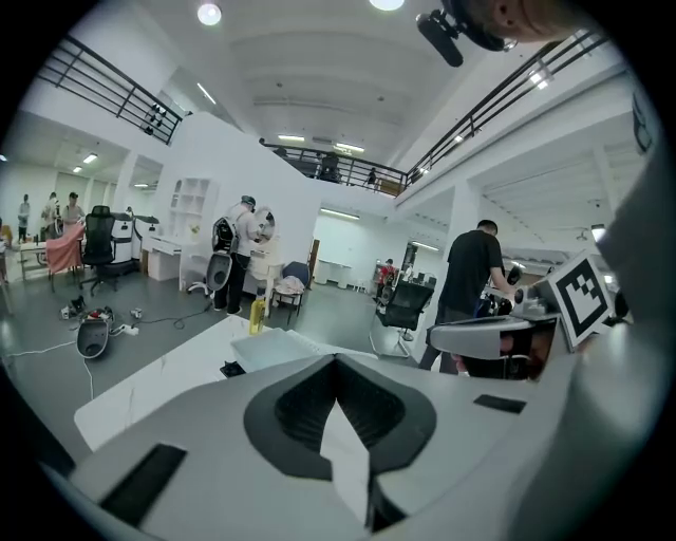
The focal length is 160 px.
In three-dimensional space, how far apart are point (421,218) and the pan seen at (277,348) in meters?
Point (421,218) and the pan seen at (277,348) are 4.70 m apart.
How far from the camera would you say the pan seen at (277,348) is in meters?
Looking through the camera, the pan seen at (277,348) is about 0.38 m away.
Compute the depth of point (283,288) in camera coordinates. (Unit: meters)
Along the camera's viewing axis, point (283,288) is 2.16 m out.
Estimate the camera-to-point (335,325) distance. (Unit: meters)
Point (335,325) is at a depth of 2.44 m.
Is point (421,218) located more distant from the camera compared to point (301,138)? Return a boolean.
False
